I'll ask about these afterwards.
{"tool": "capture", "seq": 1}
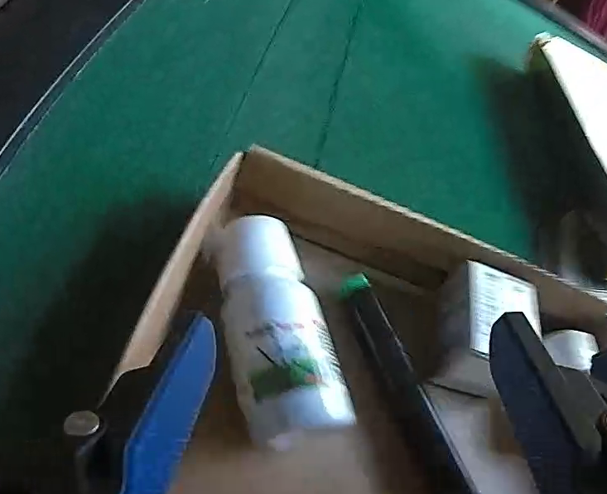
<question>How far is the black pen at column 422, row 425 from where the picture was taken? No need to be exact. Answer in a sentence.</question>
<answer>Along the camera's viewing axis, the black pen at column 422, row 425 is 182 millimeters out.</answer>
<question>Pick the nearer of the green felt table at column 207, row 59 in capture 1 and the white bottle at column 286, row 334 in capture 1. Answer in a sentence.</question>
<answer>Checking the green felt table at column 207, row 59 in capture 1 against the white bottle at column 286, row 334 in capture 1, the one with less depth is the white bottle.</answer>
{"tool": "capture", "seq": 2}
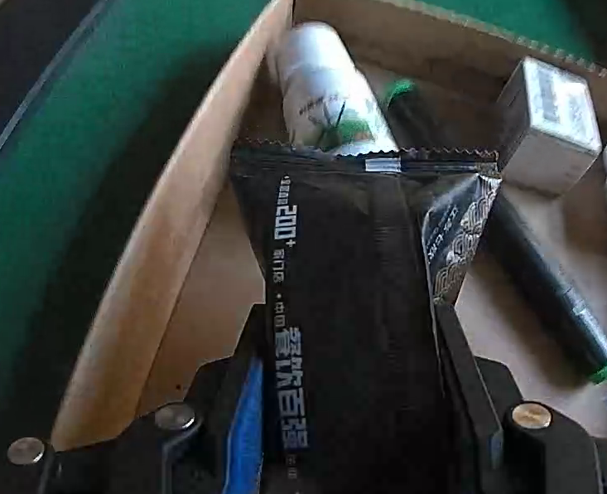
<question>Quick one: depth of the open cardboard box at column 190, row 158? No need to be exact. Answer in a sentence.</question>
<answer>The z-distance from the camera to the open cardboard box at column 190, row 158 is 155 millimeters.</answer>
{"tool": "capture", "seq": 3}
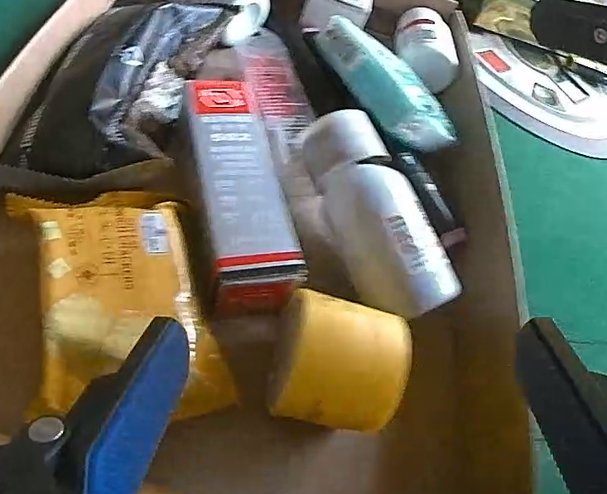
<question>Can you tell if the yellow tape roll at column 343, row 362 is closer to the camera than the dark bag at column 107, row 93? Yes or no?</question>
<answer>Yes</answer>
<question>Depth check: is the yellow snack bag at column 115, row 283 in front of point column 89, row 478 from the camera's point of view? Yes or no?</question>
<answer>No</answer>
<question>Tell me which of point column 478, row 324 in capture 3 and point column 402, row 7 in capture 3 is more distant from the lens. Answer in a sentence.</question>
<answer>Comparing point column 478, row 324 in capture 3 with point column 402, row 7 in capture 3, the object at greater depth is point column 402, row 7 in capture 3.</answer>
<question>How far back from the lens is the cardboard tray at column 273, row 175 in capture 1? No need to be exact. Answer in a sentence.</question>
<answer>Measured from the camera, the cardboard tray at column 273, row 175 in capture 1 is 200 millimeters away.</answer>
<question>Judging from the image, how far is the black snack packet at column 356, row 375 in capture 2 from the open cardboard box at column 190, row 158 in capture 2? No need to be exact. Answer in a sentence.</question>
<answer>The vector from the black snack packet at column 356, row 375 in capture 2 to the open cardboard box at column 190, row 158 in capture 2 has a length of 91 millimeters.</answer>
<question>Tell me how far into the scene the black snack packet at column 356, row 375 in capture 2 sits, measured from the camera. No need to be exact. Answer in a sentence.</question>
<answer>The estimated depth of the black snack packet at column 356, row 375 in capture 2 from the camera is 96 millimeters.</answer>
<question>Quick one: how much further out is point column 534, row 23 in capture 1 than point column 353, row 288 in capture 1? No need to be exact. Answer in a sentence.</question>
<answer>Compared with point column 353, row 288 in capture 1, point column 534, row 23 in capture 1 is farther from the lens by 286 millimeters.</answer>
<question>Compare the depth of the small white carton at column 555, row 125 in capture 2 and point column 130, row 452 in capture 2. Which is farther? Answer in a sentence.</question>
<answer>Of the two, the small white carton at column 555, row 125 in capture 2 and point column 130, row 452 in capture 2, the farther is the small white carton at column 555, row 125 in capture 2.</answer>
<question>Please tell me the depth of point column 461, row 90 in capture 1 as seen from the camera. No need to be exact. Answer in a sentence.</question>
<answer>Measured from the camera, point column 461, row 90 in capture 1 is 347 millimeters away.</answer>
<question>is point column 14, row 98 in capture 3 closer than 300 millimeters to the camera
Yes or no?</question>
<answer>Yes</answer>
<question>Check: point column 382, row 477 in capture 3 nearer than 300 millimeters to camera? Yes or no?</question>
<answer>Yes</answer>
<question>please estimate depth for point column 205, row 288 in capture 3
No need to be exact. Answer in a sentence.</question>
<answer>The camera sees point column 205, row 288 in capture 3 at a depth of 162 millimeters.</answer>
